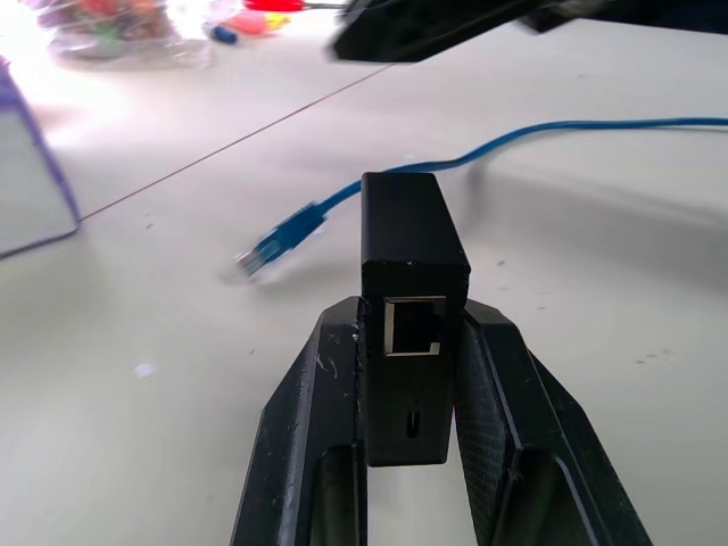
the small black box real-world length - 6.8 centimetres
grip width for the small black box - 1.9 centimetres
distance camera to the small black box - 8.0 centimetres
